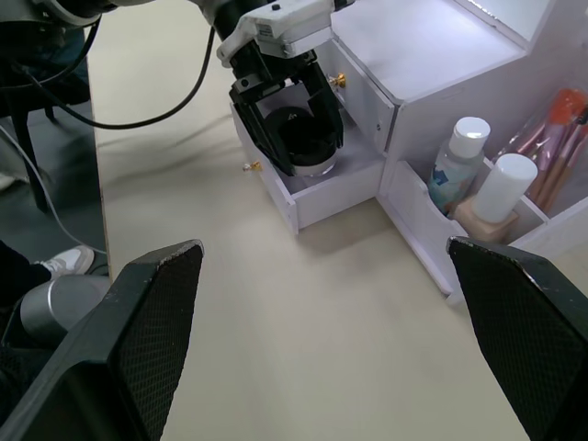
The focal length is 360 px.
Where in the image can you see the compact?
(303, 139)

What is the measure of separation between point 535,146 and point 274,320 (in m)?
0.277

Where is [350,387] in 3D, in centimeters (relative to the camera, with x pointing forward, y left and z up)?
(26.7, -4.2, -12.7)

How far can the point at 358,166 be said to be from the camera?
0.317m

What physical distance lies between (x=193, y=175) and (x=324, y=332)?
21.6cm

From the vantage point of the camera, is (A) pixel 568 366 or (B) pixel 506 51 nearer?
(A) pixel 568 366

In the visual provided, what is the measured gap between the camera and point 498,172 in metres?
0.229

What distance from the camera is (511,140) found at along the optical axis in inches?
13.31

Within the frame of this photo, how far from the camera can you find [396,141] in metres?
0.288

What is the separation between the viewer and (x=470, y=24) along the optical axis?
314 mm

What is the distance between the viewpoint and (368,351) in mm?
282

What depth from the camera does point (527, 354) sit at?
0.070 metres

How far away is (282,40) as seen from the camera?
8.63 inches

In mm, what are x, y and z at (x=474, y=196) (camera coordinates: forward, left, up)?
(263, -133, 16)

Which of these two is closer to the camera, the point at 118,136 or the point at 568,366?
the point at 568,366

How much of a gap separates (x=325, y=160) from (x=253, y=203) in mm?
95

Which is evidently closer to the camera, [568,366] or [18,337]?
[568,366]

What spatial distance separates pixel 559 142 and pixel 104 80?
0.543 m
